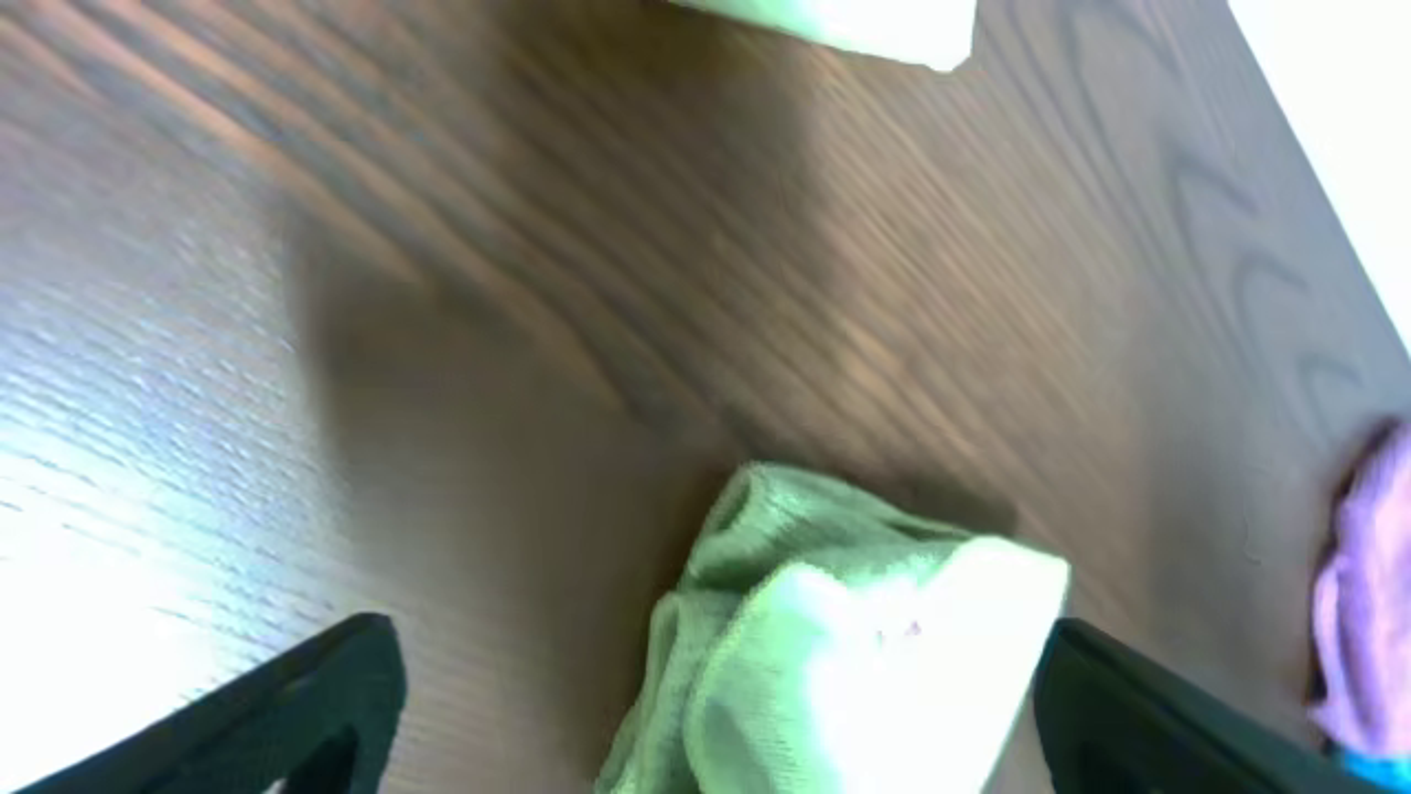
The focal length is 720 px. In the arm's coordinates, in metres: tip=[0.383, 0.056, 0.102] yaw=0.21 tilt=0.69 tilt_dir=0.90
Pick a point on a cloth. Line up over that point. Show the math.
Cloth: pixel (854, 620)
Where the gripper would land: (481, 509)
Offset right in the image: about 0.095 m
Offset up in the image: about -0.035 m
Image right, in the arm's axes = (cos(yaw), sin(yaw)) = (cos(0.21), sin(0.21)) = (0.978, 0.208)
Image up, in the arm's axes = (-sin(yaw), cos(yaw)) = (-0.208, 0.978)
Move = offset right * image right + offset up * image up = 0.095 * (0.978, 0.208) + (-0.035) * (-0.208, 0.978) = (0.100, -0.014) m
Target = tip + move = (0.383, 0.056) + (0.100, -0.014) = (0.483, 0.042) m
Length of the move = sqrt(0.100^2 + (-0.014)^2) = 0.101 m
Lined up before the move (within 0.02 m)? 0.101 >= 0.02, so no
